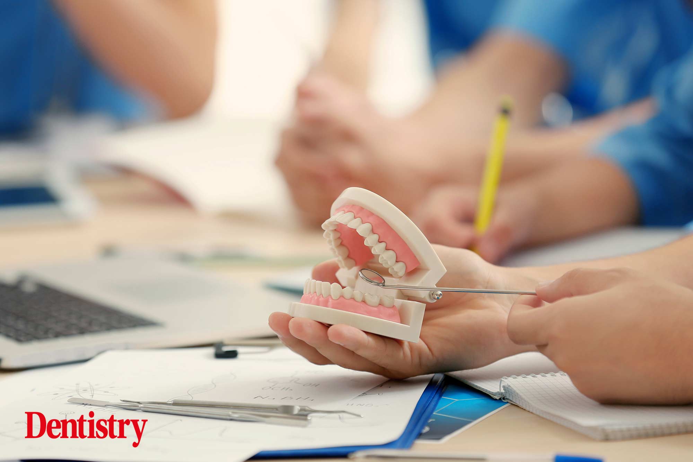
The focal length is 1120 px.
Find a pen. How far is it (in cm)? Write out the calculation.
Position in the image: (463, 455)
Opposite edges: (348, 455), (602, 460)
Span in pixels = √((602 − 348)² + (460 − 455)²) = 254 px
Actual span ≈ 13.2 cm
Distance = focal length × actual span / span in pixels = 1120 × 13.2 / 254 = 58.2 cm
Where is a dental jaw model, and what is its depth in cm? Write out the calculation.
Position in the image: (379, 253)
Opposite edges: (373, 193), (373, 332)
Span in pixels = 332 − 193 = 139 px
Actual span ≈ 8.1 cm
Distance = focal length × actual span / span in pixels = 1120 × 8.1 / 139 = 65.3 cm
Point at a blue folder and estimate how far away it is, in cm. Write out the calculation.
Position in the image: (397, 443)
Opposite edges: (252, 457), (442, 393)
Span in pixels = √((442 − 252)² + (457 − 393)²) = 200 px
Actual span ≈ 11.2 cm
Distance = focal length × actual span / span in pixels = 1120 × 11.2 / 200 = 62.7 cm
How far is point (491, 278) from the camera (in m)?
0.705
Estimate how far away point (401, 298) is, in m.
0.670
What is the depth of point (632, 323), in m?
0.620
